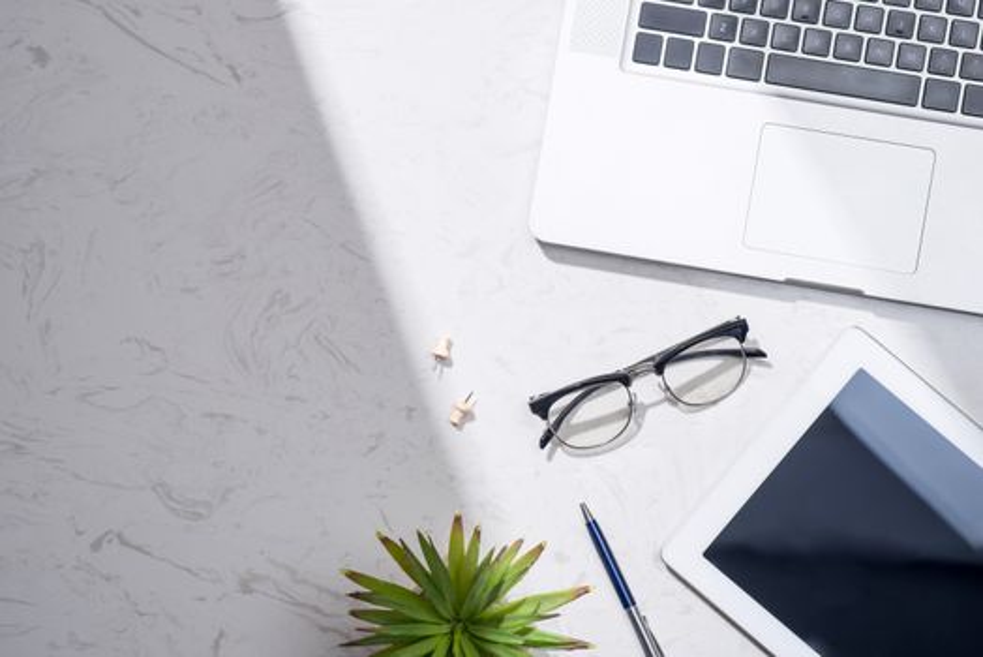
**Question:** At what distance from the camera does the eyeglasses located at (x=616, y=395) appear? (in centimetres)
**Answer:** Close to 109.1 cm.

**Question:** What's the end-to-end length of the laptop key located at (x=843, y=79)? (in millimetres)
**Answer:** I make the laptop key located at (x=843, y=79) about 90 mm.

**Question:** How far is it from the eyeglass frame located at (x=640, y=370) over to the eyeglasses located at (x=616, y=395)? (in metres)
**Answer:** It's about 0.021 m.

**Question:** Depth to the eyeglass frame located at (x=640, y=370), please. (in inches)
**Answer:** The depth is 42.9 in.

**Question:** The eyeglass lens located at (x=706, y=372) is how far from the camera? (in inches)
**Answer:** 43.0 in or so.

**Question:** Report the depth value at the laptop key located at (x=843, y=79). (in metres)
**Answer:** Close to 1.064 m.

